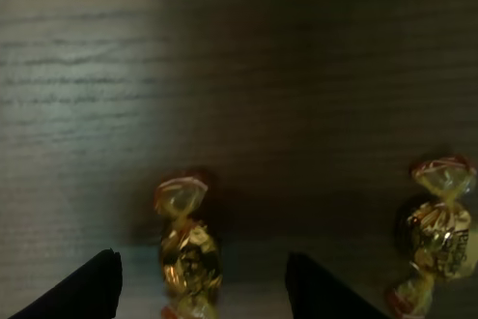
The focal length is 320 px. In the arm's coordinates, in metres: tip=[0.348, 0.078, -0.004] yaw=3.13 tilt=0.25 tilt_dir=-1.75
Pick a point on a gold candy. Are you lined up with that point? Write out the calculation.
Gold candy: at (188, 254)
Where the gripper would land: (208, 252)
Error right in the picture ~ -0.007 m
Error up in the picture ~ 0.002 m
Picture right, in the arm's axes = (cos(yaw), sin(yaw)) = (cos(3.13), sin(3.13)) = (-1.000, 0.012)
Picture up, in the arm's axes = (-sin(yaw), cos(yaw)) = (-0.012, -1.000)
Move = error right * picture right + error up * picture up = -0.007 * (-1.000, 0.012) + 0.002 * (-0.012, -1.000) = (0.007, -0.002) m
Goal = tip + move = (0.348, 0.078) + (0.007, -0.002) = (0.355, 0.076) m
Length of the move = sqrt(0.007**2 + (-0.002)**2) = 0.007 m
Lined up (within 0.02 m)? 0.007 < 0.02, so yes
